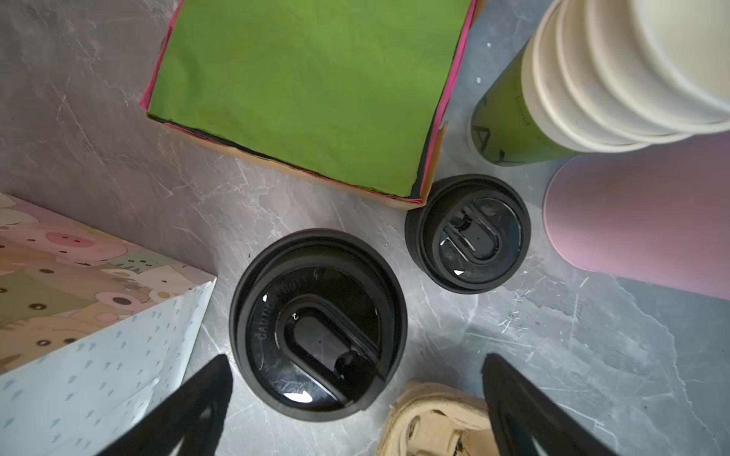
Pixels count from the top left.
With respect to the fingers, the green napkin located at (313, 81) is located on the left.
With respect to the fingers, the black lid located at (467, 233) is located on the right.
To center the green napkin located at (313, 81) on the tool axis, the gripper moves 0.04 m to the left and 0.09 m up.
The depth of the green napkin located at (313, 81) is 0.20 m.
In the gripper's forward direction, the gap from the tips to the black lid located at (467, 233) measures 0.10 m.
